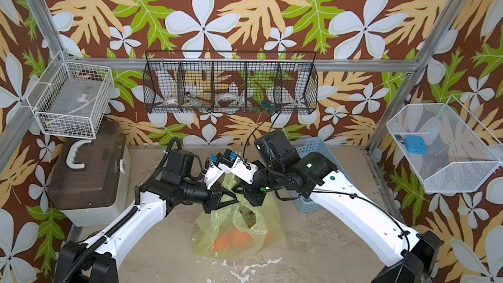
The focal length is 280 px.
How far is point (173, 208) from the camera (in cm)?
64.7
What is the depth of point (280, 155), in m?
0.58
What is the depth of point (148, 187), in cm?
61.9
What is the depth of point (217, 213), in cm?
76.3
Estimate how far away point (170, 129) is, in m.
1.20
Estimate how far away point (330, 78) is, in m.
1.01
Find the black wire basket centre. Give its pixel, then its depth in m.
(214, 83), 0.988 m
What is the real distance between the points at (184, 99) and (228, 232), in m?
0.50
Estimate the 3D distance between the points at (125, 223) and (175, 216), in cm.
50.2
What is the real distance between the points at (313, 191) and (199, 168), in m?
0.29
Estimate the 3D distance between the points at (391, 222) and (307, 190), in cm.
14.6
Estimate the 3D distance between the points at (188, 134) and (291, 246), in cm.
63.0
